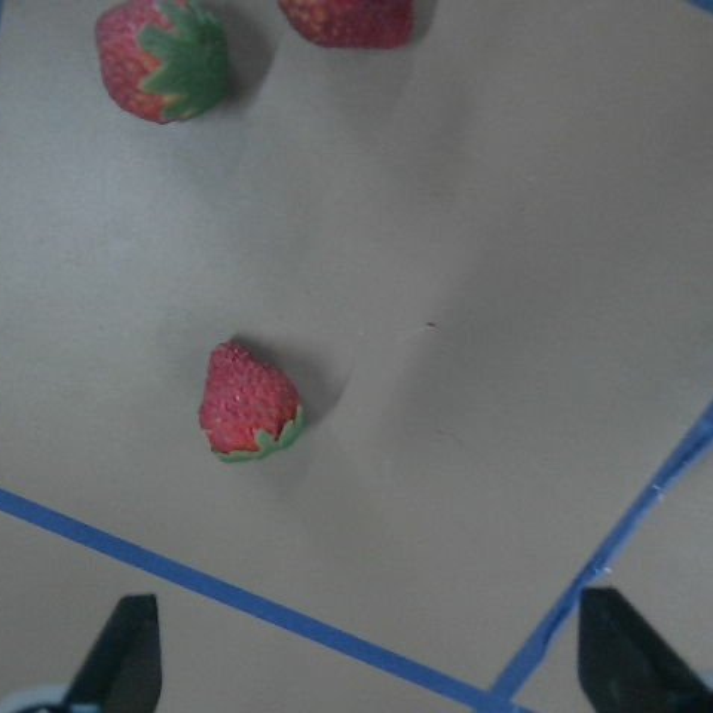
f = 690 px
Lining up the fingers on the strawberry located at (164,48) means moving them 5 cm left and 13 cm up.
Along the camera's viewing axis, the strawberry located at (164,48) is 16 cm out.
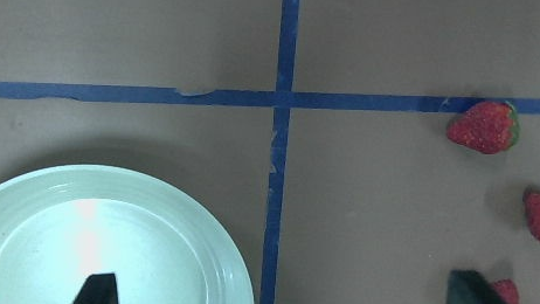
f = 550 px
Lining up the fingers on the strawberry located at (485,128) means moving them 13 cm right and 2 cm up.
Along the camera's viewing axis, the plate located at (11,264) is 34 cm out.
